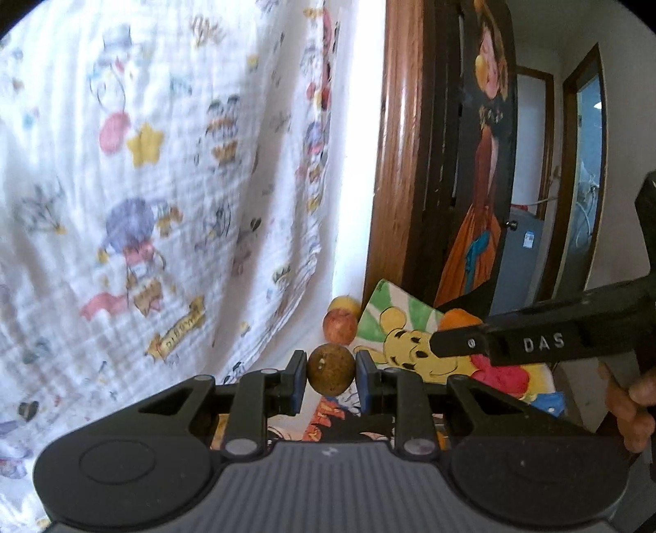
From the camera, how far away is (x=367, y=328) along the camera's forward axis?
1.873 ft

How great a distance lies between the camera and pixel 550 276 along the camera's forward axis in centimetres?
192.8

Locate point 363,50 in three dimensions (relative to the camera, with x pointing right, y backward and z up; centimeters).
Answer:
(6.5, -47.1, 46.6)

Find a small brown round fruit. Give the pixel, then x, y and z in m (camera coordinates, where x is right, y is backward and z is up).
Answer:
(330, 368), at (0.000, -0.135, -0.038)

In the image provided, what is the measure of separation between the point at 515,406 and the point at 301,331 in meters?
0.484

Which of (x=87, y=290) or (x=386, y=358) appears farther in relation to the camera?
(x=386, y=358)

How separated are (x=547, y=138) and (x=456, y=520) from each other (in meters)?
2.629

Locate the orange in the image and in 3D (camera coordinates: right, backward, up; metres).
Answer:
(457, 318), at (0.090, -0.201, -0.024)

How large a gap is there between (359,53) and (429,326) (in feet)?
1.889

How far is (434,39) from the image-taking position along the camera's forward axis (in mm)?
523

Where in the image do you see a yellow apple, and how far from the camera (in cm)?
(345, 304), 58.3 cm

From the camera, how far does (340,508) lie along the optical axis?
40 millimetres

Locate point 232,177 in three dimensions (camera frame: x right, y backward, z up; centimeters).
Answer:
(-8.7, -24.8, 9.5)

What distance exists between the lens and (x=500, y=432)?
0.189 feet

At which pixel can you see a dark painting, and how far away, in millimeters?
[484,185], 955 millimeters

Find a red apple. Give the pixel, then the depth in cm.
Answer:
(339, 326), 52.1 cm

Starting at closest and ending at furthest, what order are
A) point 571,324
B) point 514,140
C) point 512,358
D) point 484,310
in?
point 571,324, point 512,358, point 514,140, point 484,310

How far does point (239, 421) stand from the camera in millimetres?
71

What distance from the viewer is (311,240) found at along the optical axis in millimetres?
448

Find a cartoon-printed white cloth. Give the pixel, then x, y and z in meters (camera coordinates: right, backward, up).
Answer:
[164,185], at (-0.119, -0.186, 0.071)

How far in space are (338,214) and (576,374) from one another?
146.7cm

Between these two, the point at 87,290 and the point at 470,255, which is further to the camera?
the point at 470,255

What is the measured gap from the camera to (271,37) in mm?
225
